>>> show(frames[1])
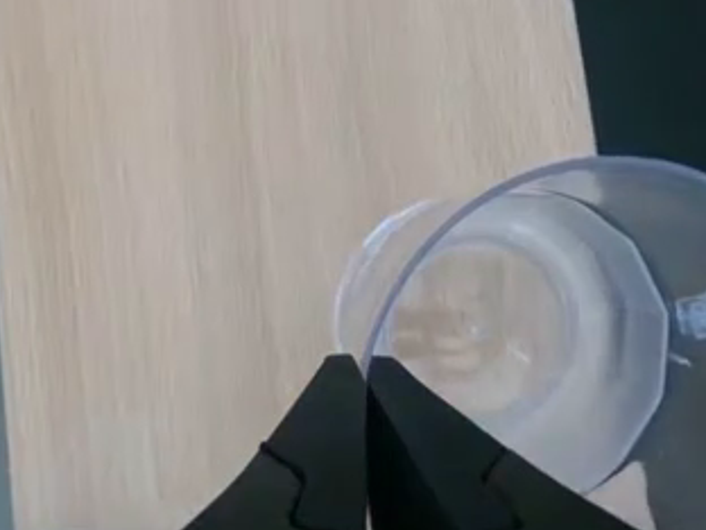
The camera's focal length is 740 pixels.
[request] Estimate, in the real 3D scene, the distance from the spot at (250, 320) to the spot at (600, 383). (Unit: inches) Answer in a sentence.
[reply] The vector from the spot at (250, 320) to the spot at (600, 383) has a length of 4 in.
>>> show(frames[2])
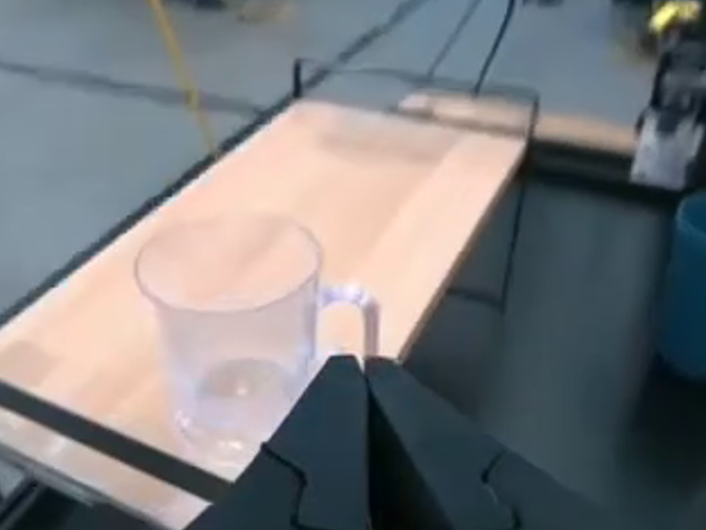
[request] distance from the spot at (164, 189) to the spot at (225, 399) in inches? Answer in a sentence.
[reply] In the real scene, the spot at (164, 189) and the spot at (225, 399) are separated by 93 in, point to point.
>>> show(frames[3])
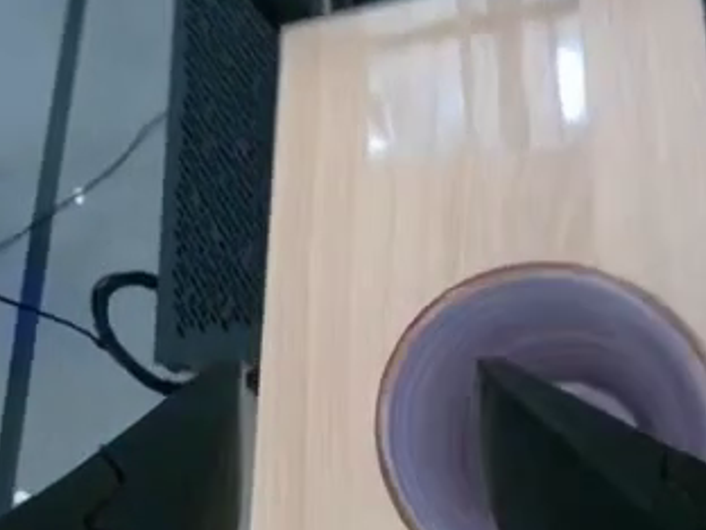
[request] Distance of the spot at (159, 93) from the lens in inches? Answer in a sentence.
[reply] Looking through the camera, the spot at (159, 93) is about 71 in away.
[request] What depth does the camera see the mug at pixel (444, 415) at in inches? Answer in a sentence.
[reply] The distance between the lens and the mug at pixel (444, 415) is 8 in.
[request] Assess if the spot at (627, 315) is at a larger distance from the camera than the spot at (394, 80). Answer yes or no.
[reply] No.
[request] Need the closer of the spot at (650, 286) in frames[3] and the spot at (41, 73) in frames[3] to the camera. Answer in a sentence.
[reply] The spot at (650, 286) in frames[3] and the spot at (41, 73) in frames[3] differ in depth, and the closer of them is the spot at (650, 286) in frames[3].
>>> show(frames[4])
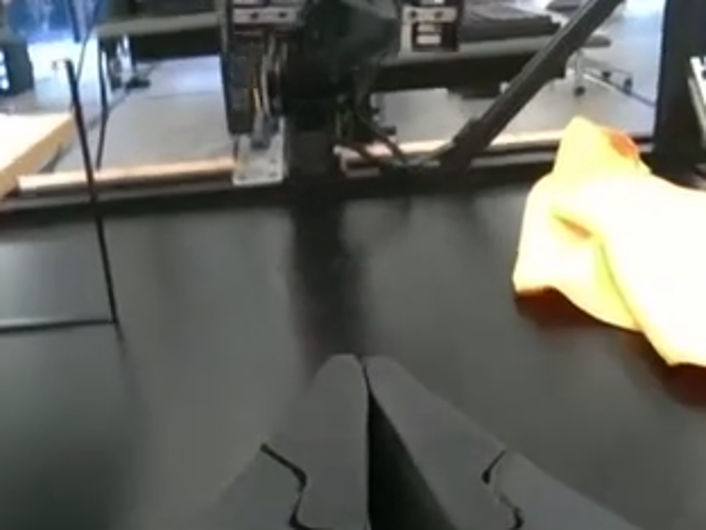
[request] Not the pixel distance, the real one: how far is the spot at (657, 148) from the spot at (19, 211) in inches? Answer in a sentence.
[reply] The spot at (657, 148) and the spot at (19, 211) are 26 in apart.
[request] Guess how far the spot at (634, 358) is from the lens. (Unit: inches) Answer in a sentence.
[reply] The distance between the camera and the spot at (634, 358) comes out to 17 in.
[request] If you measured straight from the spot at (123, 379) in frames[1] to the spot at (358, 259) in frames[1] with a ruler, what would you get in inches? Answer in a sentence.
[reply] Between the spot at (123, 379) in frames[1] and the spot at (358, 259) in frames[1], the distance is 3 in.
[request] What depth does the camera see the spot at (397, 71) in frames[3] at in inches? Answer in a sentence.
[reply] Along the camera's viewing axis, the spot at (397, 71) in frames[3] is 14 in out.
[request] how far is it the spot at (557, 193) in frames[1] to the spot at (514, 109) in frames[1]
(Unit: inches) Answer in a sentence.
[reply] The spot at (557, 193) in frames[1] and the spot at (514, 109) in frames[1] are 3 in apart.
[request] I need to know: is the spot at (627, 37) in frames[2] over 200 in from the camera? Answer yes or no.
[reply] No.
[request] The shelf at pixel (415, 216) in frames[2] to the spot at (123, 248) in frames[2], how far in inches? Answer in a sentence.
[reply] A string stretched from the shelf at pixel (415, 216) in frames[2] to the spot at (123, 248) in frames[2] would measure 7 in.
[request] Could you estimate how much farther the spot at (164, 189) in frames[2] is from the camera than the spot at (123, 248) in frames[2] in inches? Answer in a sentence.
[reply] The distance from the camera to the spot at (164, 189) in frames[2] exceeds that to the spot at (123, 248) in frames[2] by 83 in.
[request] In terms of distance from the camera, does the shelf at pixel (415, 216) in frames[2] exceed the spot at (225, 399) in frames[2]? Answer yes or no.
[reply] Yes.
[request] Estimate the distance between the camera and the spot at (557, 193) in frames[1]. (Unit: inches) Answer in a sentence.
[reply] The spot at (557, 193) in frames[1] is at a depth of 7 in.
